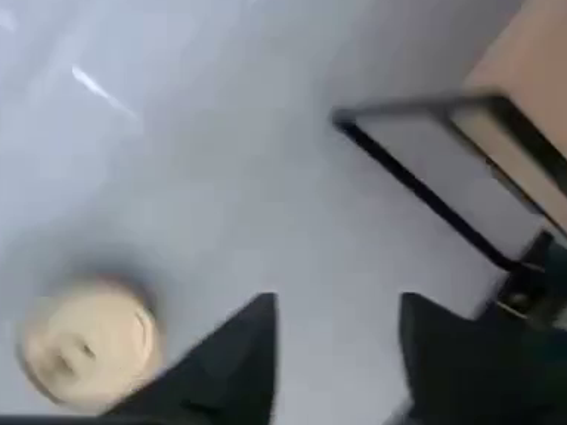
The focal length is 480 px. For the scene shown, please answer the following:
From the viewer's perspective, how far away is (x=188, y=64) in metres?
0.33

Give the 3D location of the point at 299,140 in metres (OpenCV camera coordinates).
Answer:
(0.011, -0.053, 0.358)

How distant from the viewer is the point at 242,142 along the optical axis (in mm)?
349

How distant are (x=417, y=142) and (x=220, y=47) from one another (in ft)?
0.55

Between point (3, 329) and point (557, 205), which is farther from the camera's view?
point (3, 329)

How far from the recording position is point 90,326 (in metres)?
0.30

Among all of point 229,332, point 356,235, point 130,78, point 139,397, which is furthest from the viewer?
point 356,235

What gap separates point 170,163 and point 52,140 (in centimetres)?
7.7

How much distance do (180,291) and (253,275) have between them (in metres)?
0.06

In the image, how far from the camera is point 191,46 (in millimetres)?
327

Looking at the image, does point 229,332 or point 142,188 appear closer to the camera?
point 229,332

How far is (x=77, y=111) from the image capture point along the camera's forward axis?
0.32m

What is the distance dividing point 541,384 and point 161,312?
0.33 m

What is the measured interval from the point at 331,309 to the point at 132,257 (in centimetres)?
16.3

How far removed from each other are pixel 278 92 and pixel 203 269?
0.14m

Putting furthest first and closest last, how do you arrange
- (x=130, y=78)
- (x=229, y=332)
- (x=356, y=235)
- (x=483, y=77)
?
1. (x=356, y=235)
2. (x=130, y=78)
3. (x=483, y=77)
4. (x=229, y=332)

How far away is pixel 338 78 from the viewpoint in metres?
0.35

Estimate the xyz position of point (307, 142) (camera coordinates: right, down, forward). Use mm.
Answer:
(18, -52, 360)

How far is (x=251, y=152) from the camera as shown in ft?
1.15

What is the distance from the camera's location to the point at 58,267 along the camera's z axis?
0.34 meters

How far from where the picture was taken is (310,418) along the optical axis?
16.12 inches

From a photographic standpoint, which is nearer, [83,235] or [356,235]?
[83,235]

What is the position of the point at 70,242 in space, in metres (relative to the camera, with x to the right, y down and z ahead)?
(-0.149, 0.021, 0.334)
